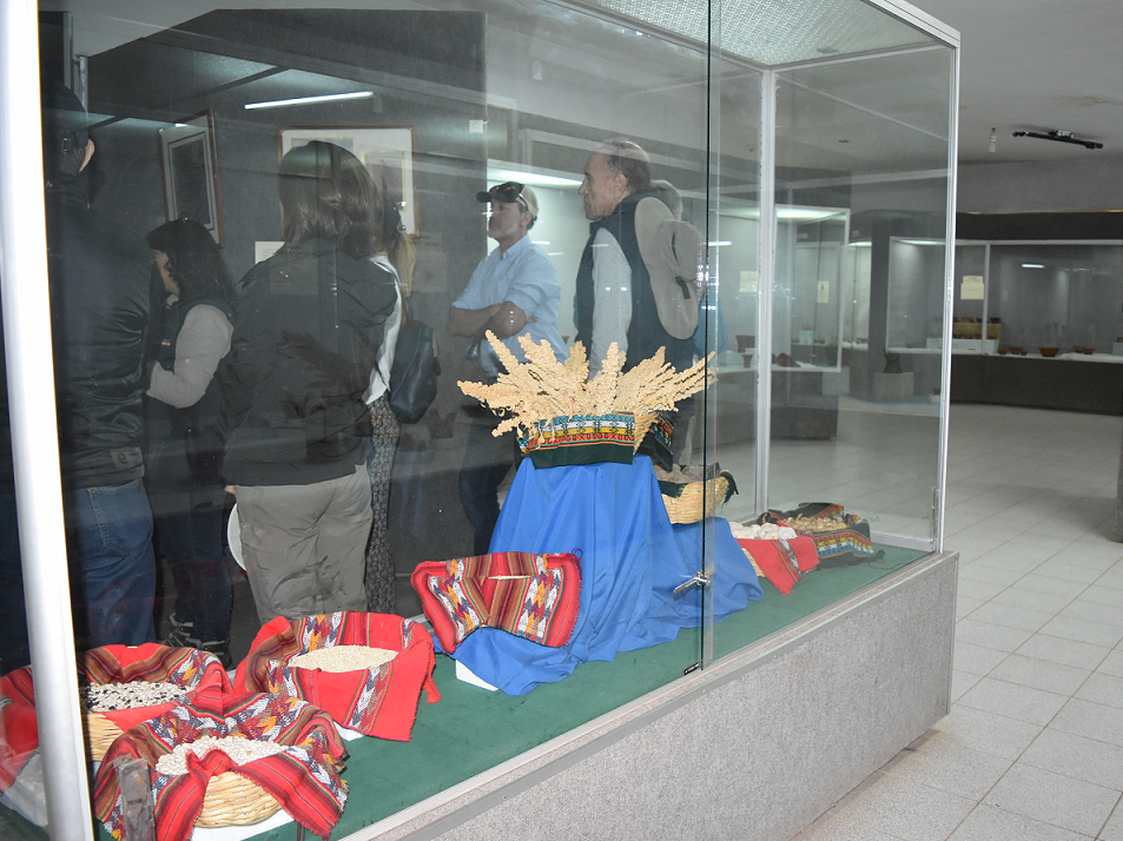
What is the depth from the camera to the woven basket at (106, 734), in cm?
125.5
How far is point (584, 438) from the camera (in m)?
1.854
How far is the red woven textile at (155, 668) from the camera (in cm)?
149.3
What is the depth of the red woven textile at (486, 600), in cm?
177.2
